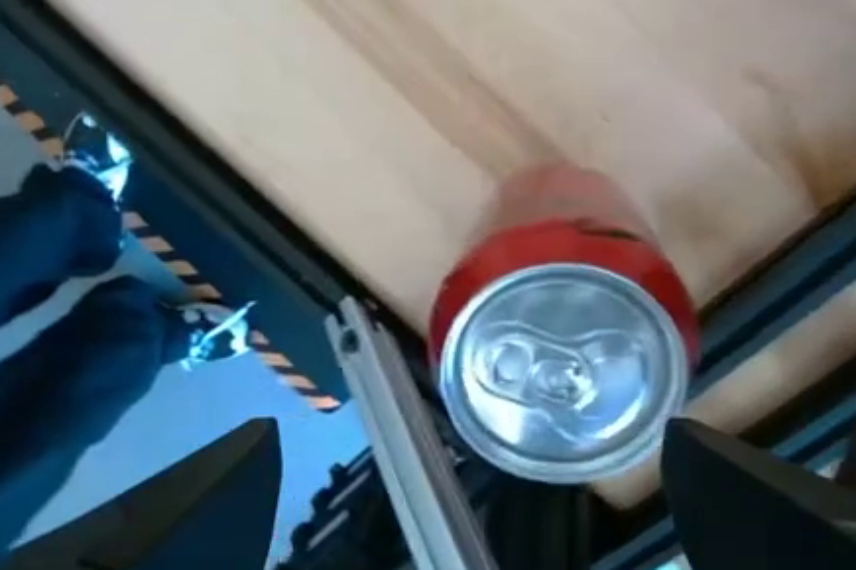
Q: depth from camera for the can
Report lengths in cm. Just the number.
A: 14.1
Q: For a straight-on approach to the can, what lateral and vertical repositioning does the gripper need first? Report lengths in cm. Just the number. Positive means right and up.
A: (+2.1, +1.2)
